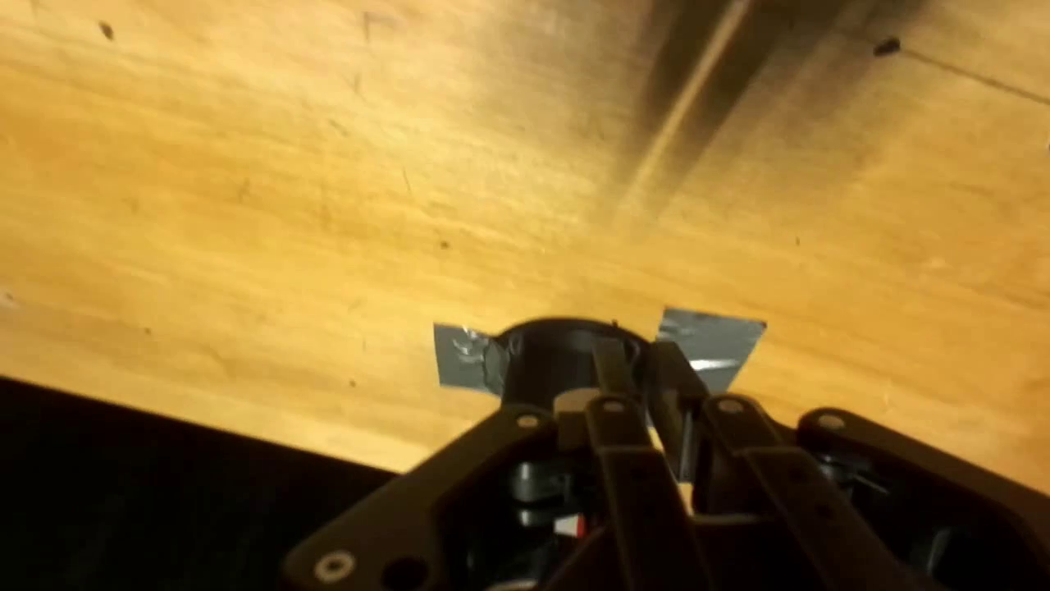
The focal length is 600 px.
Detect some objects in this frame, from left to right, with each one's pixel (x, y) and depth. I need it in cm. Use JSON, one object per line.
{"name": "black cylindrical holder", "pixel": [548, 358], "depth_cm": 30.5}
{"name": "gray duct tape", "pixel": [717, 347], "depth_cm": 30.5}

